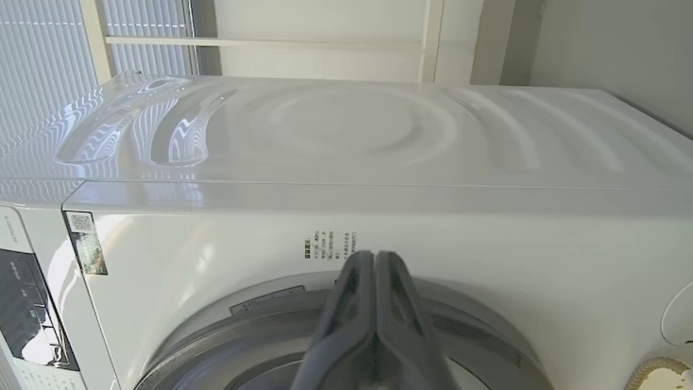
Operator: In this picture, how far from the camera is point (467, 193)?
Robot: Close to 40.0 cm.
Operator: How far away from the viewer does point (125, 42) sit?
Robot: That's 100.9 cm.
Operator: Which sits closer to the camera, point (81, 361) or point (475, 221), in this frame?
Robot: Closer: point (475, 221)
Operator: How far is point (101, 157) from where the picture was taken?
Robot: Roughly 44.4 cm.
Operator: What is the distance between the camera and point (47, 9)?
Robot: I'd estimate 103.6 cm.
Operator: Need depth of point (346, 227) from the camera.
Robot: Around 37.7 cm.
